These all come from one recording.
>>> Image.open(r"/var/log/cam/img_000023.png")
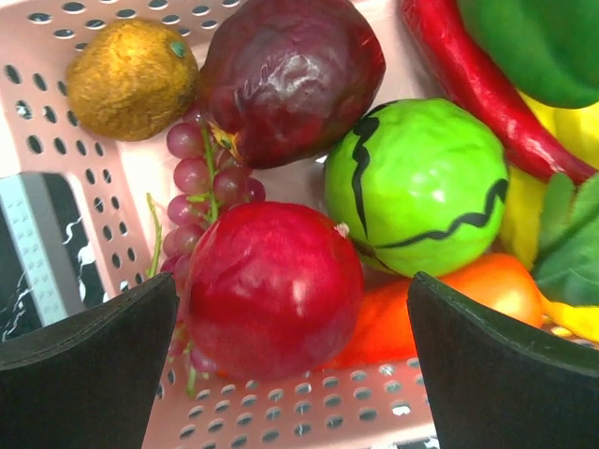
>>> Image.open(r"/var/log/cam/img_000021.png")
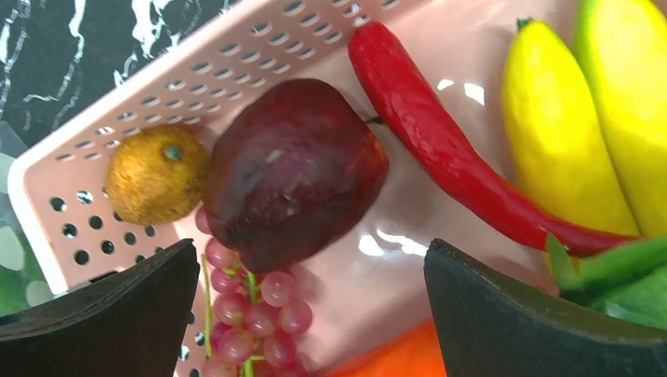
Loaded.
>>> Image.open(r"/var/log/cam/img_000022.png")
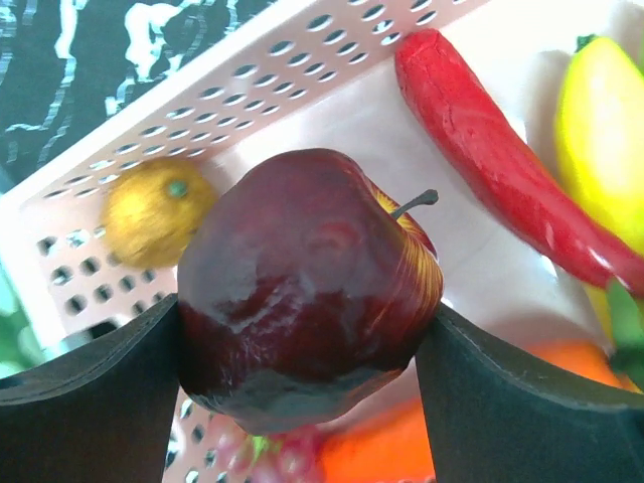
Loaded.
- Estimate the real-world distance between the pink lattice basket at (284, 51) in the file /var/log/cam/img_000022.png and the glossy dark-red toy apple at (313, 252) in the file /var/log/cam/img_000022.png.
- approx. 7.9cm
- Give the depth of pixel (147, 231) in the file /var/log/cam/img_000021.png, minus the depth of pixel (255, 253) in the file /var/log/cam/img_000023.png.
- 10.4cm
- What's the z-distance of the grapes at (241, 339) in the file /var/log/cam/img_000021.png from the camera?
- approx. 20.7cm
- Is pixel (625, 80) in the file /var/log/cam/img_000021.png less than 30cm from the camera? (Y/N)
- Y
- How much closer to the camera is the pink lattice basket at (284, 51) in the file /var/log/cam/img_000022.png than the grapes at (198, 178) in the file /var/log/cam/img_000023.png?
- 6.0cm
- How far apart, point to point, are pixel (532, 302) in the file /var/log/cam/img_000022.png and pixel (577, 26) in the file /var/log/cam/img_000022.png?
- approx. 11.3cm
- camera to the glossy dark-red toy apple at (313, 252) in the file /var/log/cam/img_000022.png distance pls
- approx. 10.3cm
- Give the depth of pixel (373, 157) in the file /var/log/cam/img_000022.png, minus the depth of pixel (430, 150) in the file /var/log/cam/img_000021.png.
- 4.7cm
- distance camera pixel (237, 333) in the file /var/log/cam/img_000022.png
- approx. 10.8cm
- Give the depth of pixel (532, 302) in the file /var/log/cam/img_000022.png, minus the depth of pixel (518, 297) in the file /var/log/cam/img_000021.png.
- 10.5cm
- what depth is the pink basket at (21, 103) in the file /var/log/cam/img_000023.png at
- approx. 17.1cm
